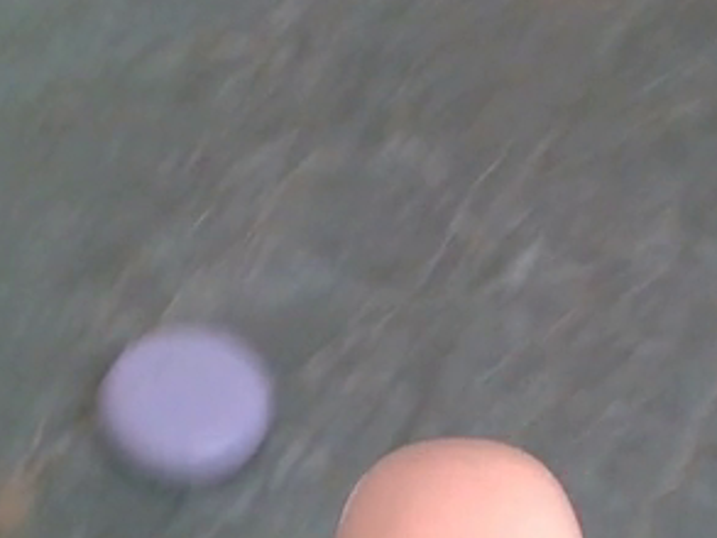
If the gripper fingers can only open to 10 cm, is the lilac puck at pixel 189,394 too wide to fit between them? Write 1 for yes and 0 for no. 0
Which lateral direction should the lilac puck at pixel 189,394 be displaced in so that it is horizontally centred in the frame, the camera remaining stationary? right
